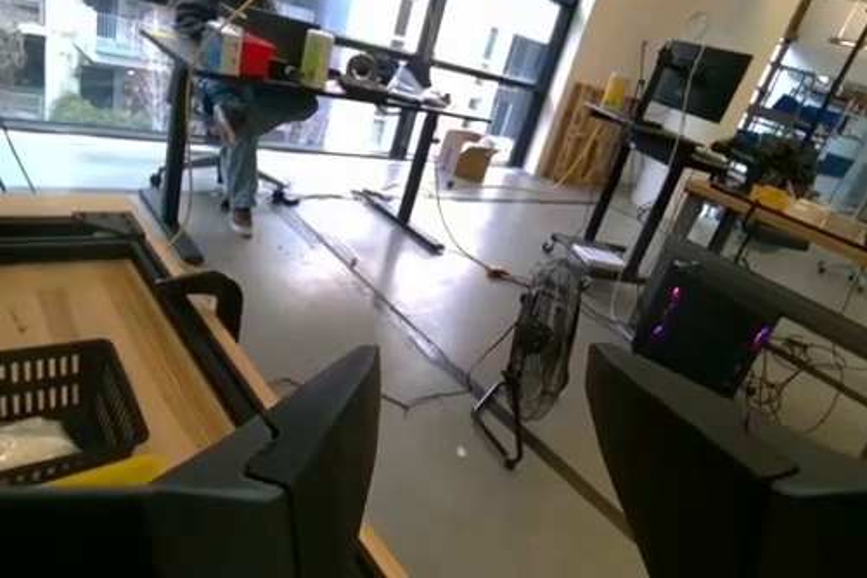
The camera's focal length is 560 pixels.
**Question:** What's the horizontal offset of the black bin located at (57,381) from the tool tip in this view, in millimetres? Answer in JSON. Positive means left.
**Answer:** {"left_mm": 278}

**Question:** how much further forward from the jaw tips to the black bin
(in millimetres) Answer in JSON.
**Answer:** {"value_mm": 238}

